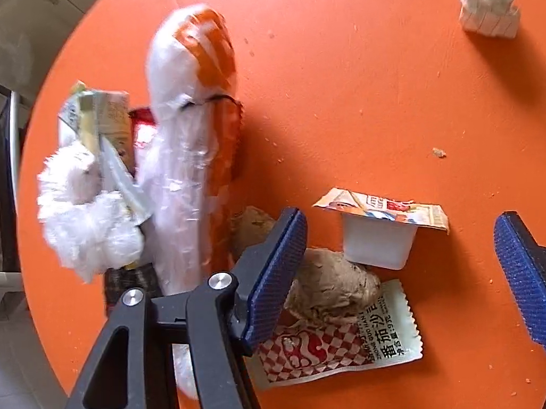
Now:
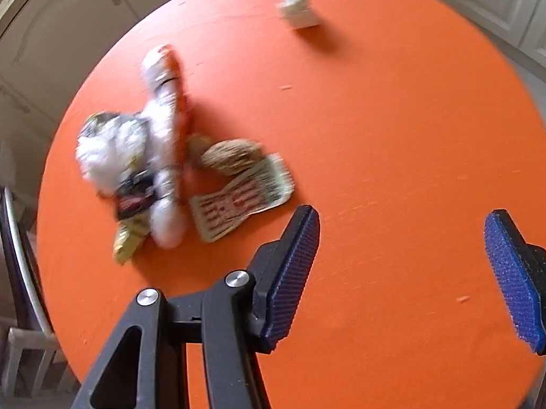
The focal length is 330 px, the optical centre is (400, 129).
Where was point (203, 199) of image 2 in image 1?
hidden
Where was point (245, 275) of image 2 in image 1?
on the gripper
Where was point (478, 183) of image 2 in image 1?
out of view
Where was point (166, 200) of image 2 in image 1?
hidden
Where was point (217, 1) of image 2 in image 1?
out of view
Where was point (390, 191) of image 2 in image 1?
out of view
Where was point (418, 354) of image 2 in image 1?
out of view
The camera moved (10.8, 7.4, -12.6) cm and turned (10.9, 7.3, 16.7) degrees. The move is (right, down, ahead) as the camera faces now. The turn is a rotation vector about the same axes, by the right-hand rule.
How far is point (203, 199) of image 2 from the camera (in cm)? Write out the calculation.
Same point in image 1: hidden, so can't triangulate
Depth ≈ 23.5 cm
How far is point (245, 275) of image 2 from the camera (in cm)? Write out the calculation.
Same point in image 1: it moves with the camera, so can't triangulate
Depth ≈ 7.4 cm
